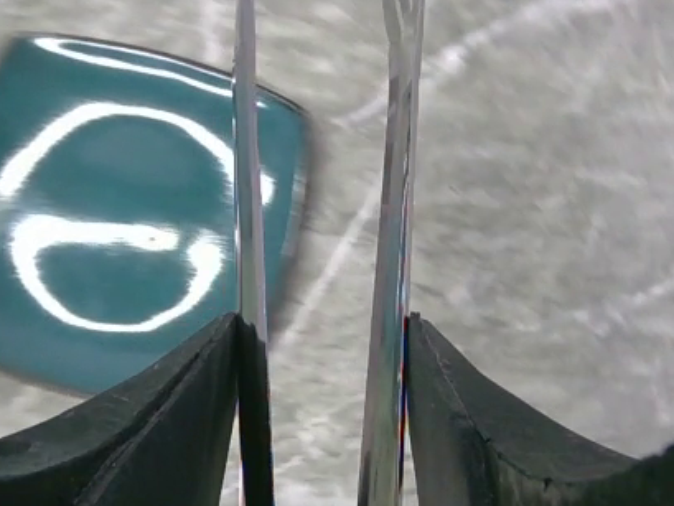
> Estimate the camera's range to the surface at column 510, row 68. Give it in cm. Leave out the unit.
38.4
> Say the depth of the surface at column 127, row 78. Give it in cm. Leave out the unit.
35.2
> What's the straight distance from the surface at column 346, row 172 over to the surface at column 127, row 78? Give it in cm. Leave out the unit.
13.0
> Distance from camera to the surface at column 66, row 79: does it exceed 90cm?
no
> How far is the surface at column 510, row 68 from the surface at column 635, row 200? Give it in cm. Leave out the unit.
10.7
> How far is the surface at column 631, row 325 from me, looking through this camera? Give it in cm. Leave out the unit.
36.5
> Please report the distance between the lens and the surface at column 346, row 172. Give it in cm. Leave out the unit.
37.1
